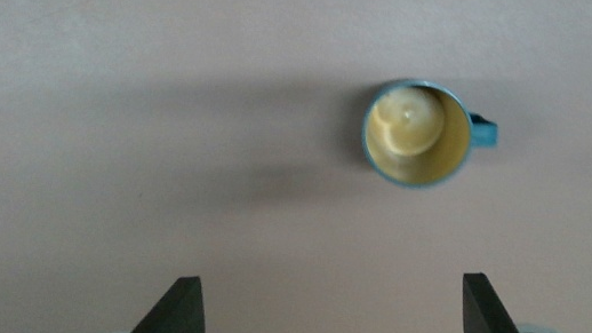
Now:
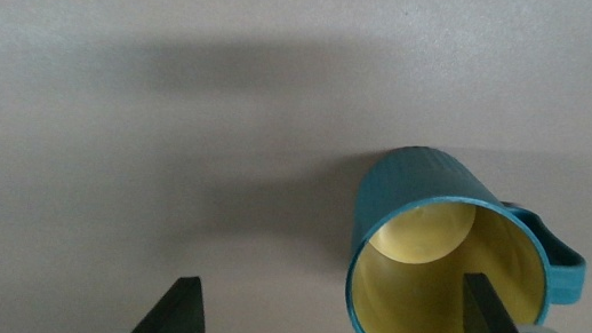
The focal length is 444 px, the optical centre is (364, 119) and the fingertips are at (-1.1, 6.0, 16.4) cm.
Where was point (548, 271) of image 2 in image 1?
[472, 130]
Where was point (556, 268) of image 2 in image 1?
[476, 125]
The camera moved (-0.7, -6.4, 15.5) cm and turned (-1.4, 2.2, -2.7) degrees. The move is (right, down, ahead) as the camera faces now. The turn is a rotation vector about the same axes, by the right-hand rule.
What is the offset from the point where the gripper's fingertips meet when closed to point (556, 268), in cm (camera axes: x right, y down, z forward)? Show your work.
Match in image 1: (476, 125)
Lens distortion: small
Without the rotation = (476, 125) rotated by (1.4, -2.2, 2.7) degrees = (458, 119)
Disparity in y = 119 − 268 = -149 px
Pixels from centre = 119 − 119 = 0 px
Depth = (focal length × move down − pixels from centre × move ahead) / disparity = (444 × (-6.4) − 0 × 15.5) / (-149) = (-2841.6 − 0) / (-149) = -2841.6 / (-149) = 19.1 cm
Right of the camera = (x − centre x) × depth / focal length = (556 − 364) × 19.1 / 444 = 8.3 cm
Down from the camera = (y − centre y) × depth / focal length = (268 − 119) × 19.1 / 444 = 6.4 cm
From the fingertips = (right, down, depth) − fingertips = (8.3, 6.4, 19.1) − (-1.1, 6.0, 16.4) = (9.4, 0.4, 2.7) cm
Between the fingers? no
